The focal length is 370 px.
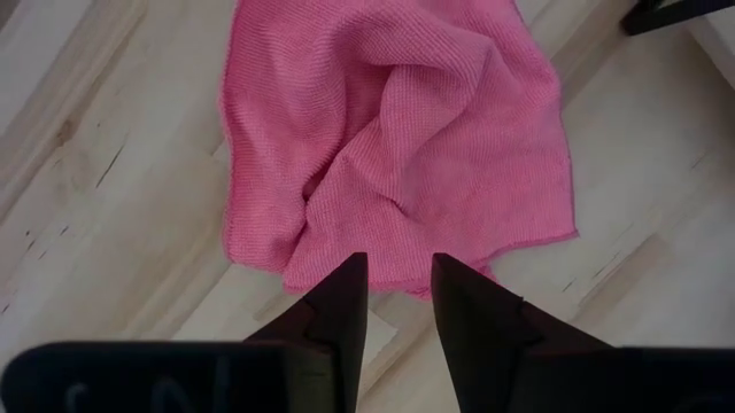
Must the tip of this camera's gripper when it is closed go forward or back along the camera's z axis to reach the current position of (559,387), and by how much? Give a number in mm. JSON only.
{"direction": "back", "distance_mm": 61}

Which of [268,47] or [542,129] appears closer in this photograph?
[268,47]

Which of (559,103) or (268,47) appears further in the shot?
(559,103)

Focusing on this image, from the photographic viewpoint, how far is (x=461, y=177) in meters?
0.223

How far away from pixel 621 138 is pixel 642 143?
0.016 metres

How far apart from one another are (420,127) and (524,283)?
13.8 centimetres

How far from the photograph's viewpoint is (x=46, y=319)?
0.736 feet

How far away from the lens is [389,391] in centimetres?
26.3

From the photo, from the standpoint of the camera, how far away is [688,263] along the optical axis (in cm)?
26.6

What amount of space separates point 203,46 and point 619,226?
28.6 centimetres

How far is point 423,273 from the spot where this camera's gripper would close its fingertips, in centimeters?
9.4

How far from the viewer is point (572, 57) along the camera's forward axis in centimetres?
22.4

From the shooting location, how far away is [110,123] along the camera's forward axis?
205 millimetres

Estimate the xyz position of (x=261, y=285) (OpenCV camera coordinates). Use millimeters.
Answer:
(-69, 47, 235)

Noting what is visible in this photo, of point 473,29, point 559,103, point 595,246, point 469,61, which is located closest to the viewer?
point 469,61

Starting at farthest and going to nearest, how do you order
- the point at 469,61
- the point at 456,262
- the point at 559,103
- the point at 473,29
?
the point at 559,103, the point at 473,29, the point at 469,61, the point at 456,262

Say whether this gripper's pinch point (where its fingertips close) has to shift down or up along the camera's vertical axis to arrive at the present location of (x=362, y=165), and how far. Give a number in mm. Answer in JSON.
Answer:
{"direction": "up", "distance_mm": 42}

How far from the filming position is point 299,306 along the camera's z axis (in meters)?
0.072

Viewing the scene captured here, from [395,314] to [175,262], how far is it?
14.4cm

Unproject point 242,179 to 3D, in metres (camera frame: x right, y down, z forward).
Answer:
(-0.070, -0.017, 0.204)

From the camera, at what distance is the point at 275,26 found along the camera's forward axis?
0.624 feet

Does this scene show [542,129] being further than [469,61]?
Yes

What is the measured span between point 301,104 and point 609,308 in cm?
25.5

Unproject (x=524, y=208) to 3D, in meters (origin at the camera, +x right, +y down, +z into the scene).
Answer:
(0.098, -0.001, 0.235)

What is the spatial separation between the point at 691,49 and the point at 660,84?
0.088ft

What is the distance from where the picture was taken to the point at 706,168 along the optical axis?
250mm

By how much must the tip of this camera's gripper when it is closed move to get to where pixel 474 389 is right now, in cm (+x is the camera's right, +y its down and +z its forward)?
(1.1, 1.8, -3.4)
